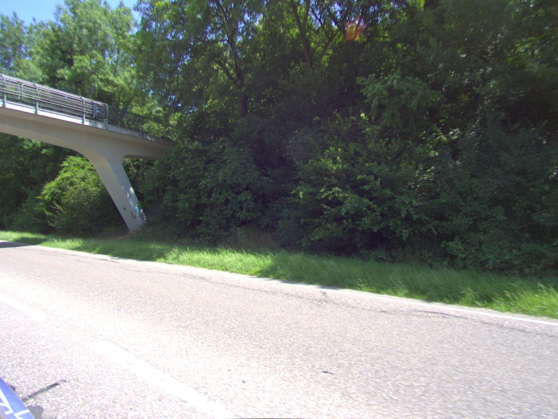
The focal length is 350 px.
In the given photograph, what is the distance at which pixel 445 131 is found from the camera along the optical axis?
12.0 metres

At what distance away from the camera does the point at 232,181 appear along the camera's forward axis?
46.4 feet

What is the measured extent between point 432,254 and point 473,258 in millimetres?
1310

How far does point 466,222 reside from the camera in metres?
8.58

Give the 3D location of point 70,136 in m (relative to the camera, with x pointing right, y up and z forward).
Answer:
(-10.52, 3.60, 17.31)

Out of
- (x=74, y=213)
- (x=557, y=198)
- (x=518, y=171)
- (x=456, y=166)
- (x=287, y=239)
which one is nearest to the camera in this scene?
(x=557, y=198)

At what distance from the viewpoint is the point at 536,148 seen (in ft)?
28.4

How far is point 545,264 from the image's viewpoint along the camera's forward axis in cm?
780

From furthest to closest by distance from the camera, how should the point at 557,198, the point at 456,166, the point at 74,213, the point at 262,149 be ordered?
the point at 74,213 → the point at 262,149 → the point at 456,166 → the point at 557,198

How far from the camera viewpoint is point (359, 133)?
38.6 ft

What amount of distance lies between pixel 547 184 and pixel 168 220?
16.6 meters

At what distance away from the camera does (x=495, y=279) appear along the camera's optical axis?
7.48m

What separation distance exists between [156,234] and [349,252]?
1107 centimetres

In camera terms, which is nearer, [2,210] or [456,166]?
[456,166]

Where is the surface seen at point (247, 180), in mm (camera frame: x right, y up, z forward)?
(-1347, 1191, 14551)

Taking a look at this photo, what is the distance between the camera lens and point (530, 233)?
8.50 metres

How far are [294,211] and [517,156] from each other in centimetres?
704

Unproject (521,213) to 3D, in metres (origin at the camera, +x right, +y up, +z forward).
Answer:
(6.14, -0.10, 8.99)

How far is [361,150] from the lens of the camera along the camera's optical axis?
36.9ft

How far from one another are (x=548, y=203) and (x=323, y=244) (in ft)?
19.0

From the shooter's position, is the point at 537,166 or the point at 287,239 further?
the point at 287,239

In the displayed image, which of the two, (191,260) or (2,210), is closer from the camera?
(191,260)

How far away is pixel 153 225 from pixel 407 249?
49.6 feet
